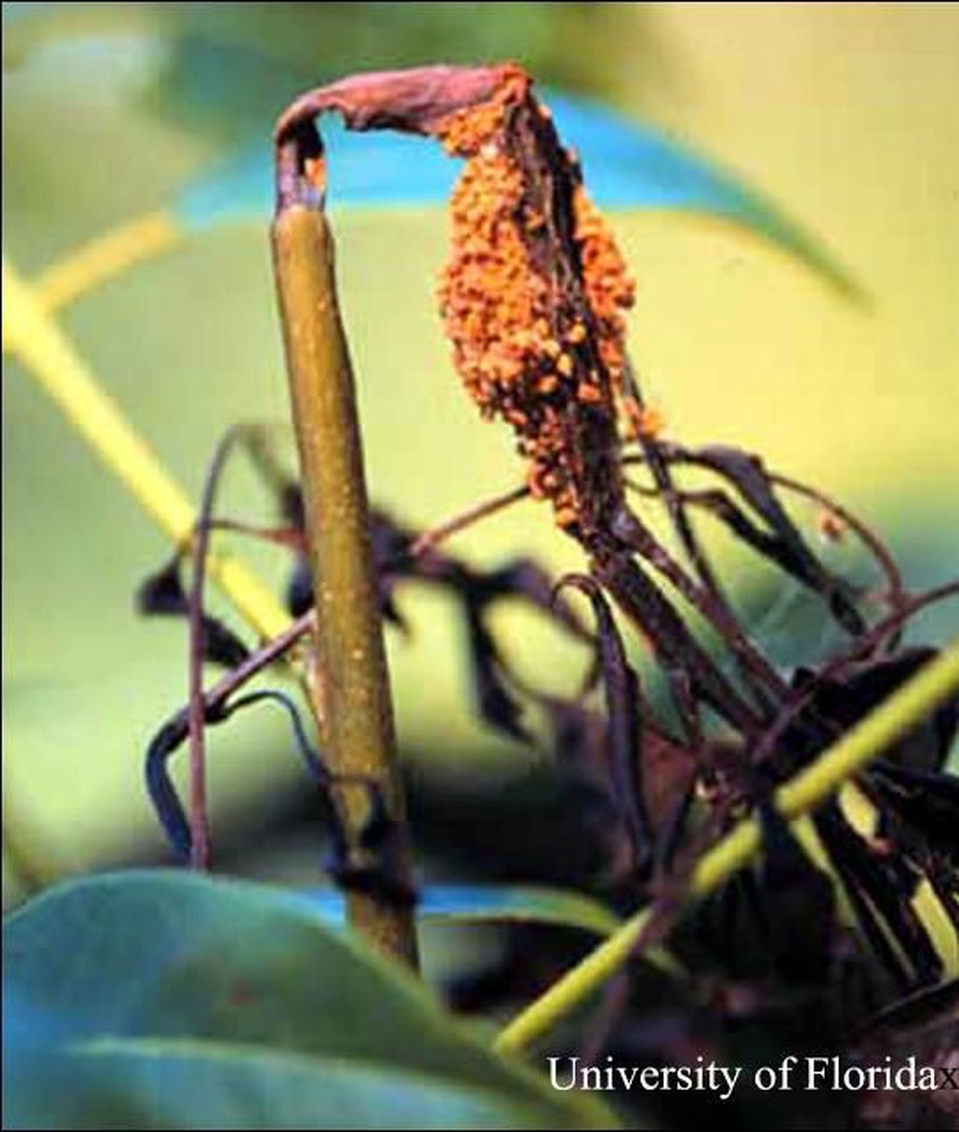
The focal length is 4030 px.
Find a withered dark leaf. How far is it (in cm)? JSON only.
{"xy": [621, 720], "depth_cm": 33.8}
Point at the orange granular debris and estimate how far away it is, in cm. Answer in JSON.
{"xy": [524, 308], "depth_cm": 34.7}
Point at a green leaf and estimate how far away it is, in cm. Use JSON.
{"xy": [492, 906], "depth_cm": 39.3}
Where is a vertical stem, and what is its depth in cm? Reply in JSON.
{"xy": [342, 550], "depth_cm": 33.2}
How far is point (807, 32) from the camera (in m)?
0.628
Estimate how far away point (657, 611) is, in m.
0.353
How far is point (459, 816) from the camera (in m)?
0.544
